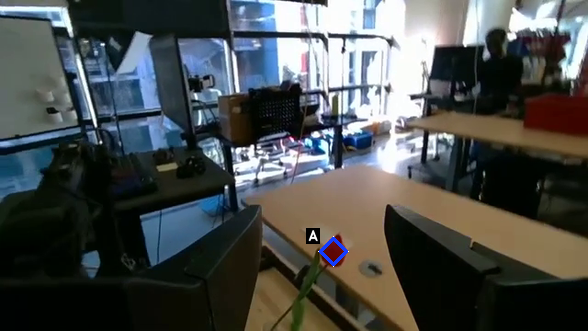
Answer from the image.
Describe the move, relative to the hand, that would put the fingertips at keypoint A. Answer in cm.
3.9 centimeters to the right / 22.1 centimeters down / 27.9 centimeters forward
